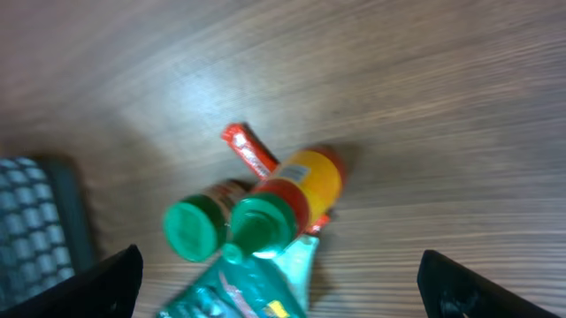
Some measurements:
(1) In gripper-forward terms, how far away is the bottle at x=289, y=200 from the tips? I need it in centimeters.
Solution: 8.1 centimeters
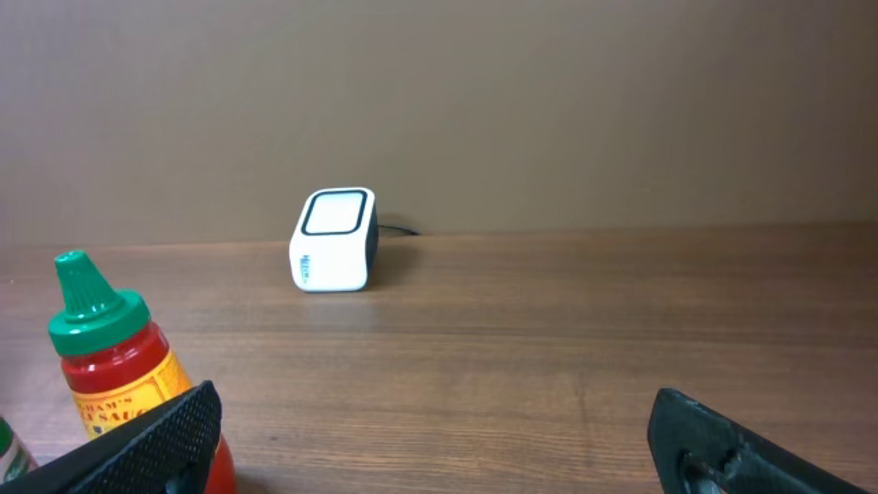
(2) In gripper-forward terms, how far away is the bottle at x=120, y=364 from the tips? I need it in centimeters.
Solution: 9.4 centimeters
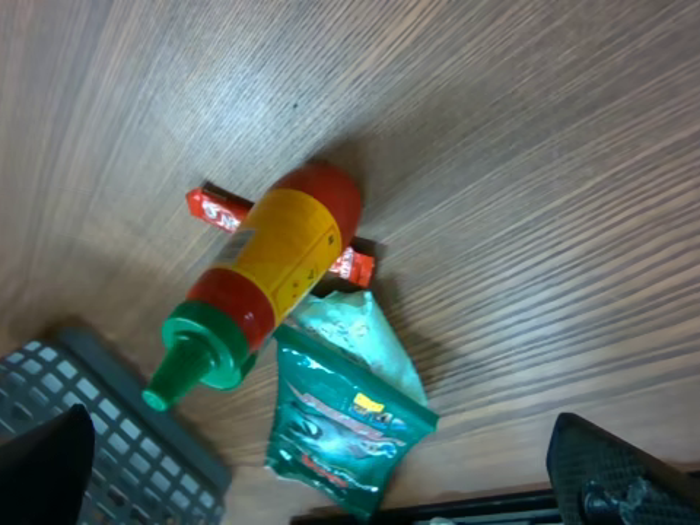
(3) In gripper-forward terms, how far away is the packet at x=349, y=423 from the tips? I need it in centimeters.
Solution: 22.5 centimeters
